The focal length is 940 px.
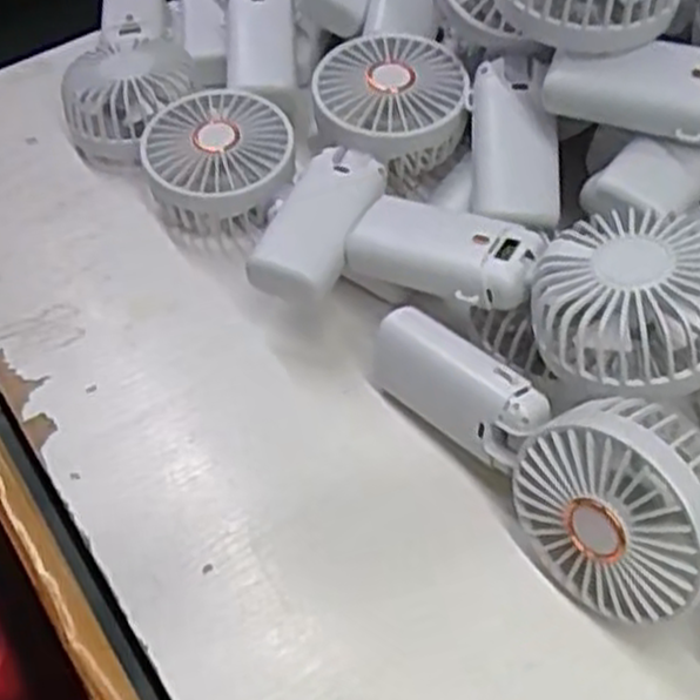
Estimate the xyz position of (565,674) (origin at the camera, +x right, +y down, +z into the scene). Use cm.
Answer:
(8.8, 13.3, 38.9)

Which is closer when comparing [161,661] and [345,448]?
[161,661]

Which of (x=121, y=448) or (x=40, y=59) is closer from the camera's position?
(x=121, y=448)

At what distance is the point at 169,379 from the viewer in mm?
492

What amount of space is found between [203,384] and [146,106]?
198 millimetres

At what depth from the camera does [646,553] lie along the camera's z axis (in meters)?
0.363

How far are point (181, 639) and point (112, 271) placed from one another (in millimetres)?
223

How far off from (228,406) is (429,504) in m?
0.115

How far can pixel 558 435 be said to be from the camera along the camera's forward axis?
0.375m

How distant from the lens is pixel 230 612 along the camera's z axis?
0.411 metres

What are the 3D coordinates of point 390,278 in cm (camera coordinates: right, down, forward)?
(2.0, -3.5, 46.5)

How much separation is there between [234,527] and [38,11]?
53.0cm

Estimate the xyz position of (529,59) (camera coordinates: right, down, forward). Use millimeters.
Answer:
(97, -157, 502)

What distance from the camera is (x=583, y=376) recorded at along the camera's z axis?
39.5 cm

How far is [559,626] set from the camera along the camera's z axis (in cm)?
40.0

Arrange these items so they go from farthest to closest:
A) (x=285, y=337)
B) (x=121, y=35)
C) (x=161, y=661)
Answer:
(x=121, y=35) → (x=285, y=337) → (x=161, y=661)

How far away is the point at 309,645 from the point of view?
40.3cm

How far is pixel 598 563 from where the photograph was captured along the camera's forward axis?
1.232ft

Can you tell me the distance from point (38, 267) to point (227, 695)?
10.84 inches

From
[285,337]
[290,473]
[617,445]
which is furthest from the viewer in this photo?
[285,337]

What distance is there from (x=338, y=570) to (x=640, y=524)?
136mm

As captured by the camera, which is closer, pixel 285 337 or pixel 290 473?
pixel 290 473

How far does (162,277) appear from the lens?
534 millimetres
